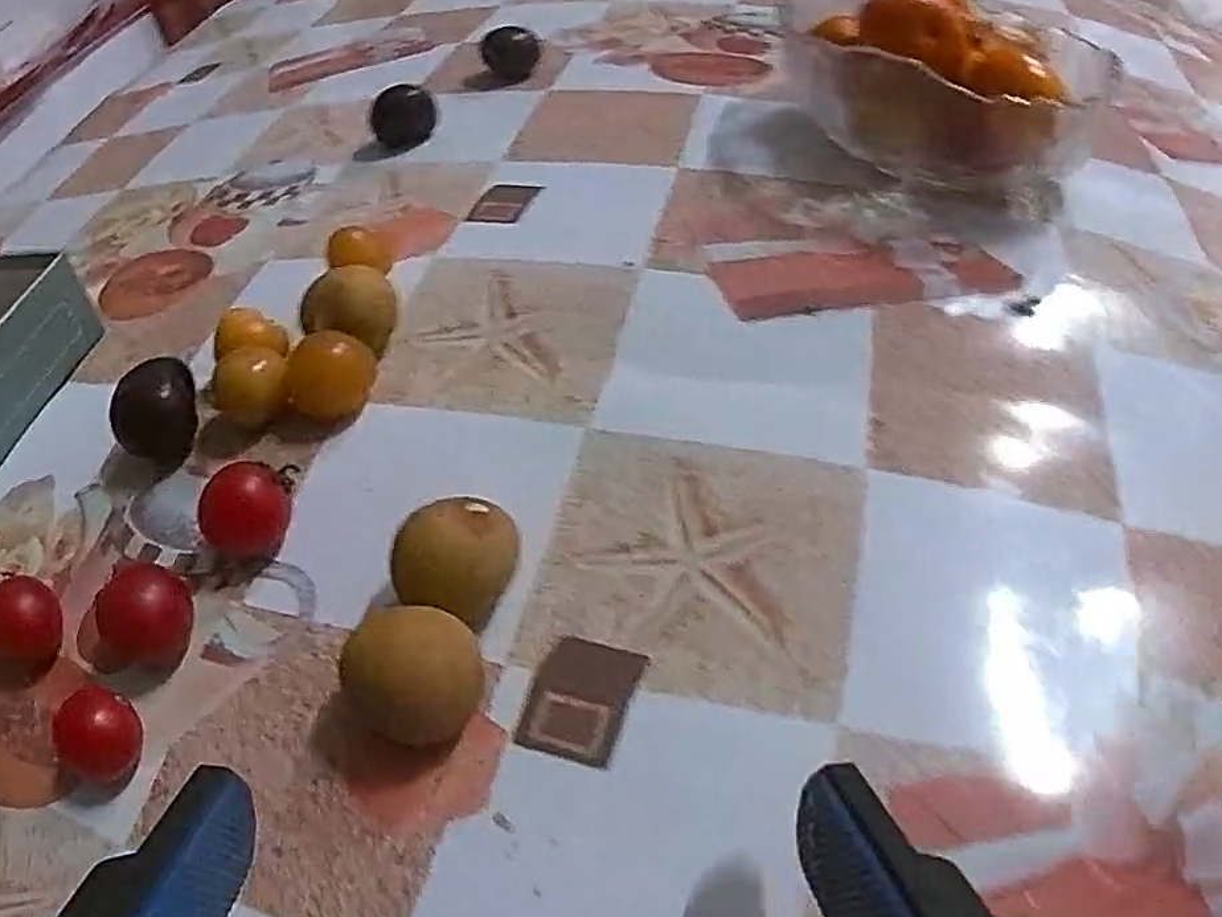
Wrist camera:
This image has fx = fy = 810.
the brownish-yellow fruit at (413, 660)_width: 0.027 m.
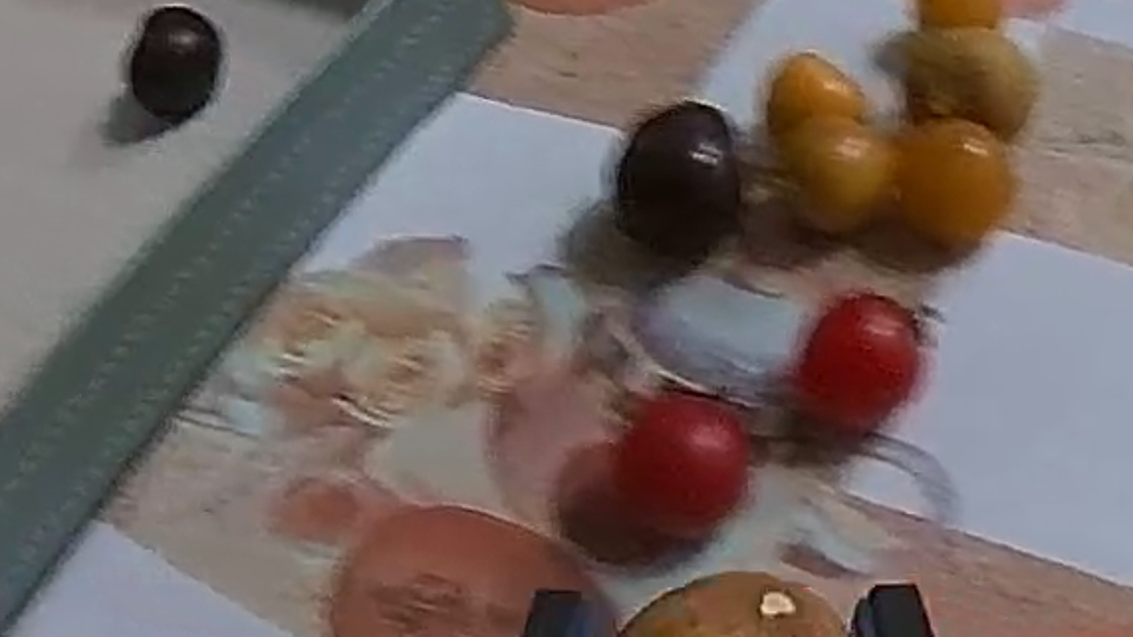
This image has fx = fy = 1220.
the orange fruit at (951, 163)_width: 0.023 m.
